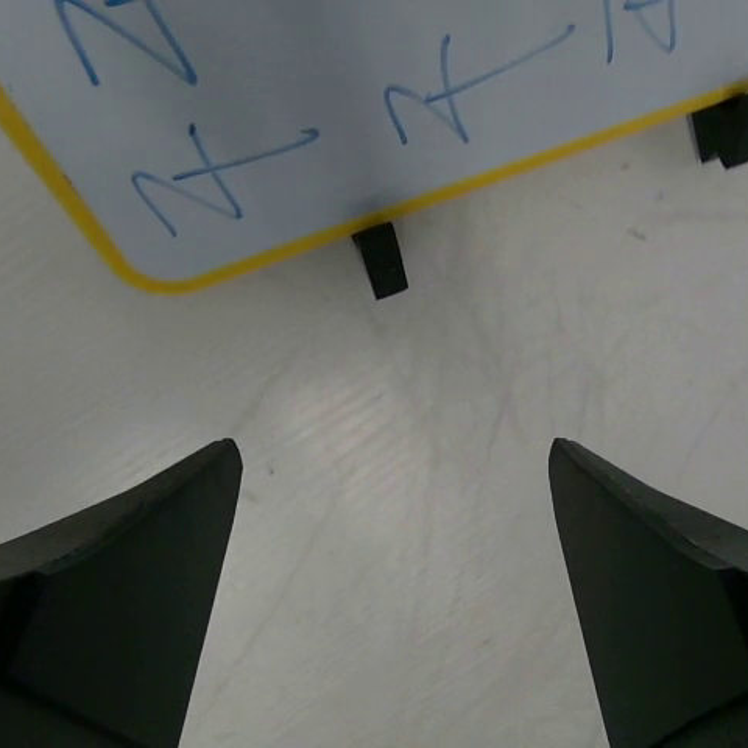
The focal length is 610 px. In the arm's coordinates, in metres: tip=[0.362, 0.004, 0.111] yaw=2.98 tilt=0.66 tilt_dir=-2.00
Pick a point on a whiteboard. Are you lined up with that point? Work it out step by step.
Whiteboard: at (214, 139)
Going straight down, the gripper lands at: (345, 363)
Offset right in the picture ~ -0.041 m
Offset up in the picture ~ 0.077 m
Picture right, in the arm's axes = (cos(yaw), sin(yaw)) = (cos(2.98), sin(2.98)) = (-0.987, 0.161)
Picture up, in the arm's axes = (-sin(yaw), cos(yaw)) = (-0.161, -0.987)
Move = offset right * picture right + offset up * picture up = -0.041 * (-0.987, 0.161) + 0.077 * (-0.161, -0.987) = (0.028, -0.083) m
Goal = tip + move = (0.362, 0.004) + (0.028, -0.083) = (0.390, -0.079) m
Distance to move = sqrt(0.028**2 + (-0.083)**2) = 0.088 m
Lined up (within 0.02 m)? 0.088 >= 0.02, so no
